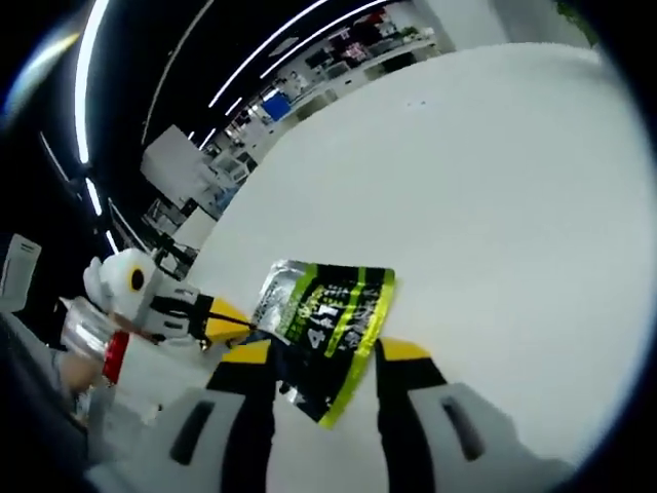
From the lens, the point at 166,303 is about 8 in away.
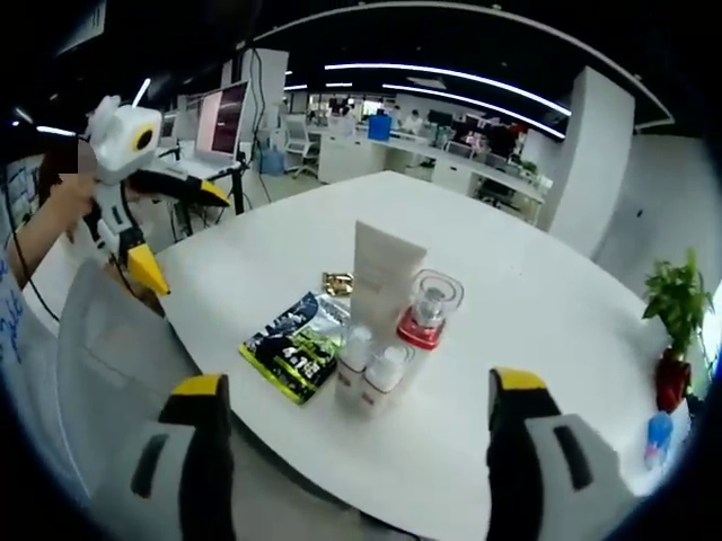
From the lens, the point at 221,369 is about 9 in away.
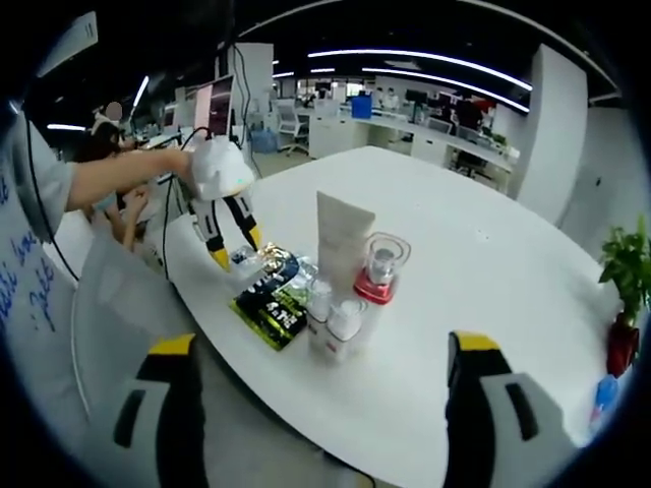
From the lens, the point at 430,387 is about 8 in away.
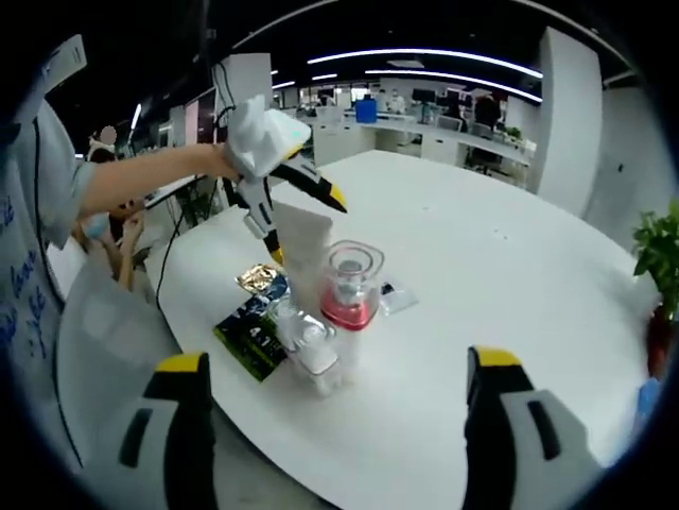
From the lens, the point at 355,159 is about 36 in away.
